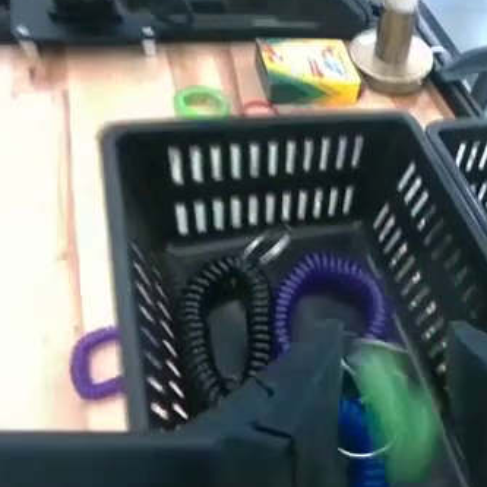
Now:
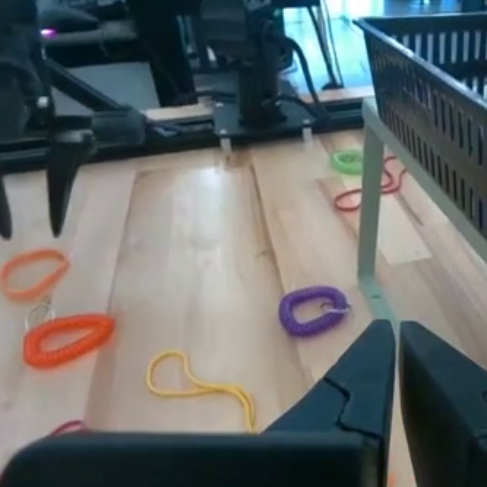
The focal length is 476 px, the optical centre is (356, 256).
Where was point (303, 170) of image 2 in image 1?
[137, 106]
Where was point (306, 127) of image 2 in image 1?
[147, 39]
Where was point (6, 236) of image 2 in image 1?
out of view
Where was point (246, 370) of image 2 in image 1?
hidden
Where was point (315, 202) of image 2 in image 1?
hidden
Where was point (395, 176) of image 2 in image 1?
hidden
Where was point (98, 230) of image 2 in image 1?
out of view
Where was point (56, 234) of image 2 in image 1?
out of view
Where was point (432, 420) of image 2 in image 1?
on the gripper
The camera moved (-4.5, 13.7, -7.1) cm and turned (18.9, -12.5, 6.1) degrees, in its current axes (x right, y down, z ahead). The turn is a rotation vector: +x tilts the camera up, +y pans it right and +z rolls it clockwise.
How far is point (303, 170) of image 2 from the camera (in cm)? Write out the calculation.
In image 1: (137, 106)
Lens distortion: small
Without the rotation = (137, 106) rotated by (-18.9, 12.5, -6.1) degrees = (254, 289)
Parallax in y = 289 - 170 = 119 px
Pixels from centre = 289 - 256 = 33 px
Depth = (focal length * move down - pixels from centre * move ahead) / parallax = (476 * 13.7 - 33 * (-7.1)) / 119 = (6521.2 - (-234.3)) / 119 = 6755.5 / 119 = 56.8 cm
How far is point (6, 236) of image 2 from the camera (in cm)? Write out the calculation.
In image 1: out of view, so can't triangulate
Estimated depth: about 38.6 cm
